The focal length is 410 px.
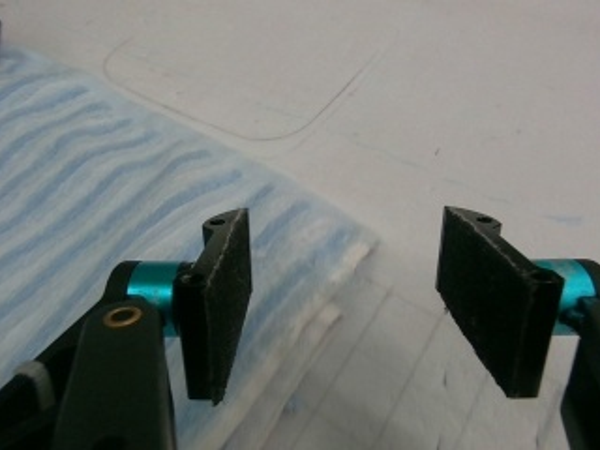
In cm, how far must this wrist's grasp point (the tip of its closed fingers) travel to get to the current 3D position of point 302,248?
4.8

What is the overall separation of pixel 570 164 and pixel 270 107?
0.460 feet

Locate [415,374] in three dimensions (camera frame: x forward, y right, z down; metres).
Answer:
(0.130, 0.037, 0.048)

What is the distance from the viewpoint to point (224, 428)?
0.125 meters

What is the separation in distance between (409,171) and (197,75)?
133 mm

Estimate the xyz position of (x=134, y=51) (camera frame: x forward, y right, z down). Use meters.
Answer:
(0.250, -0.102, -0.107)

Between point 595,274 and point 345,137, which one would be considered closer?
point 595,274

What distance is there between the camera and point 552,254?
0.150 metres

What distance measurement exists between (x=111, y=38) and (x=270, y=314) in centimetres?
22.1

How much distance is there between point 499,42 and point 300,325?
0.645 ft

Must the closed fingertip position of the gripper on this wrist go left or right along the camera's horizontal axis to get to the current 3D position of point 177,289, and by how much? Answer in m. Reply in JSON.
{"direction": "left", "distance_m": 0.032}

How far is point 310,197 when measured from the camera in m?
0.173

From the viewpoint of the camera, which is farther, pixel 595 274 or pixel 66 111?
pixel 66 111

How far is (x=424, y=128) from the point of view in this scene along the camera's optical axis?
19.2 centimetres

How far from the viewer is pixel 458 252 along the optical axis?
0.305ft

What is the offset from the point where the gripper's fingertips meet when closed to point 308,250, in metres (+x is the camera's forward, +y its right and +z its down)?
(0.046, -0.006, 0.003)

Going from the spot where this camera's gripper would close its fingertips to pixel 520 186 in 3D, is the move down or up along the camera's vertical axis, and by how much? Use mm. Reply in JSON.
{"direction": "up", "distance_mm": 22}

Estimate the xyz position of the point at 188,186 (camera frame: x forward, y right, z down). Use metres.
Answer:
(0.180, -0.049, -0.017)

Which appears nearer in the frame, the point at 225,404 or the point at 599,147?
the point at 225,404

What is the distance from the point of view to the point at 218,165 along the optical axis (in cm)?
18.6

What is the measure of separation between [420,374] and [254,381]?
0.054m

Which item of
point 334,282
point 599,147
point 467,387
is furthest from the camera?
point 599,147

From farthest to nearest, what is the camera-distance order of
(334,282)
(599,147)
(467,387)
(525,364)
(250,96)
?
(250,96) > (599,147) > (334,282) > (467,387) > (525,364)

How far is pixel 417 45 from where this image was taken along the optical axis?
0.755 feet

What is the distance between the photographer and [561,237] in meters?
0.153

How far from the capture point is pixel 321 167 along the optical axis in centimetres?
18.3

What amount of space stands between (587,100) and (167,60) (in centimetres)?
22.6
